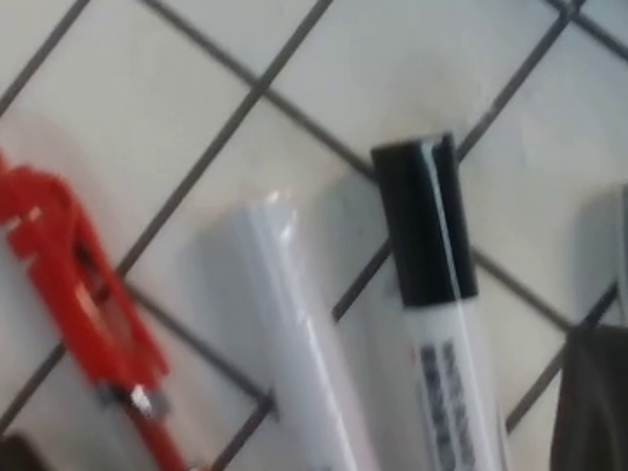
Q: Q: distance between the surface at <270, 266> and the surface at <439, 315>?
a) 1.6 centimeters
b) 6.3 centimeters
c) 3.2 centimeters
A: c
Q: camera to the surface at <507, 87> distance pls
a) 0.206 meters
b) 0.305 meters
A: a
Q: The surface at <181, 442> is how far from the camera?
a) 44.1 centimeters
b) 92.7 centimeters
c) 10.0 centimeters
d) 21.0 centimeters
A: d
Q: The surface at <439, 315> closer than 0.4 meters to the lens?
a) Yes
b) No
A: a
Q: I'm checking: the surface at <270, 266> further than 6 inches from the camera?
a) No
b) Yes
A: b
